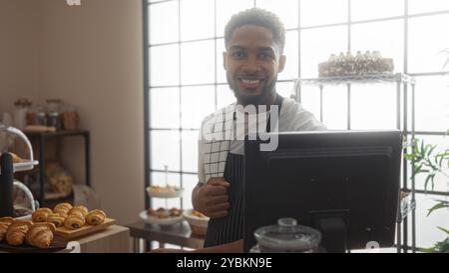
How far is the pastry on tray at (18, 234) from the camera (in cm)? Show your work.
Edges: (23, 220), (11, 245)
True size ≈ 9.2 cm
Apparent size = sqrt((23 - 11)^2 + (245 - 220)^2) = 28 px
Focal length ≈ 420 px
Distance from the camera = focal length * true size / apparent size = 420 * 9.2 / 28 = 138.0 cm
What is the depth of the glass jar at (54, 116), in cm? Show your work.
Edges: (56, 98), (56, 130)
True size ≈ 26.3 cm
Apparent size = 130 - 98 = 32 px
Distance from the camera = focal length * true size / apparent size = 420 * 26.3 / 32 = 345.2 cm
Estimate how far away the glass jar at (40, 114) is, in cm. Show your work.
Edges: (41, 106), (40, 125)
True size ≈ 15.6 cm
Apparent size = sqrt((41 - 40)^2 + (125 - 106)^2) = 19 px
Distance from the camera = focal length * true size / apparent size = 420 * 15.6 / 19 = 344.8 cm
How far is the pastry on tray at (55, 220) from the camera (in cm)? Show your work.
Edges: (48, 216), (63, 225)
True size ≈ 6.8 cm
Apparent size = sqrt((63 - 48)^2 + (225 - 216)^2) = 17 px
Distance from the camera = focal length * true size / apparent size = 420 * 6.8 / 17 = 168.0 cm
